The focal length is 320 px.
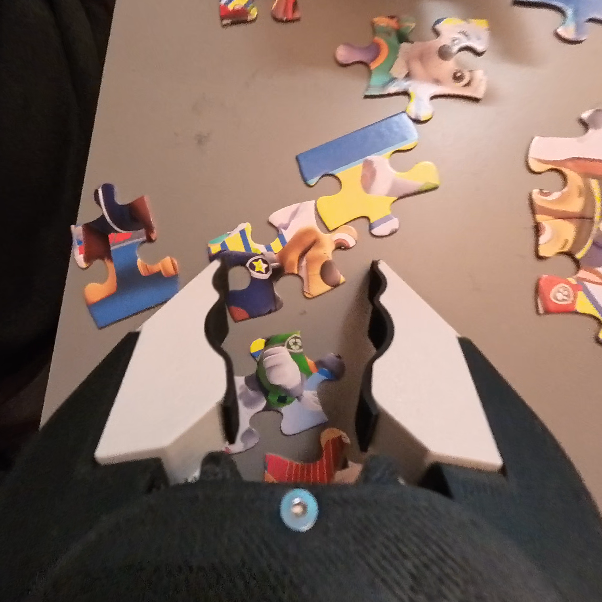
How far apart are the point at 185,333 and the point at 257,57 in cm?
16.3

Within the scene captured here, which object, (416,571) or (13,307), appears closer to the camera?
(416,571)

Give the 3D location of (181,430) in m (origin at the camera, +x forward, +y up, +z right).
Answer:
(0.066, -0.026, -0.024)

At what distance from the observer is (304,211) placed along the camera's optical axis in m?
0.160

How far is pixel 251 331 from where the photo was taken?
0.518ft

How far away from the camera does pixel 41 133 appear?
0.568 ft

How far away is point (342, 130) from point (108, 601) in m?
0.181

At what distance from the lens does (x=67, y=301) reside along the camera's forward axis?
0.166 meters

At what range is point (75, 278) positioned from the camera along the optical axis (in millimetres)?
167

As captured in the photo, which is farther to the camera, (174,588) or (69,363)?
(69,363)

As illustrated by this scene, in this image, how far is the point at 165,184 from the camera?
0.549 ft

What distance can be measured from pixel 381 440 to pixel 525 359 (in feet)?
0.367

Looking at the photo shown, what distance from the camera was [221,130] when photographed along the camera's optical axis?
167mm

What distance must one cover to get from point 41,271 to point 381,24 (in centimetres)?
23.7

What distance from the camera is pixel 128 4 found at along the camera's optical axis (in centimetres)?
17.7

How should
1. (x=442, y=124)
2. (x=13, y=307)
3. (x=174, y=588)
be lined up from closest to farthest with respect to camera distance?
(x=174, y=588) < (x=442, y=124) < (x=13, y=307)

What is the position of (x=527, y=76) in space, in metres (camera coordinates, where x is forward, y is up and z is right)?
(0.156, 0.114, 0.114)

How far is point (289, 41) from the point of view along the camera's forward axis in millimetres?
168

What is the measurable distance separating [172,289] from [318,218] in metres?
0.083

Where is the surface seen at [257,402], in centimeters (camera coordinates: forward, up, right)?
(15.5, -4.8, -2.1)

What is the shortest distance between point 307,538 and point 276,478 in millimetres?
114

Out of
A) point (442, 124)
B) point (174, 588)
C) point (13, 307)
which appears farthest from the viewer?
point (13, 307)
